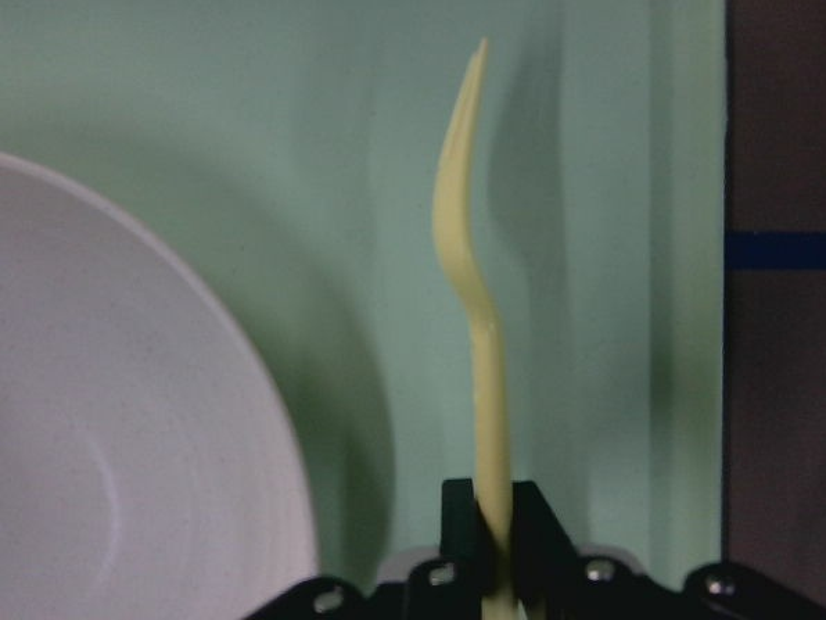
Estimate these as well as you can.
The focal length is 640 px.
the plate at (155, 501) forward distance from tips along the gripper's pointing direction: 1.5 centimeters.
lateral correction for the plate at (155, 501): Left 9.2 centimeters.
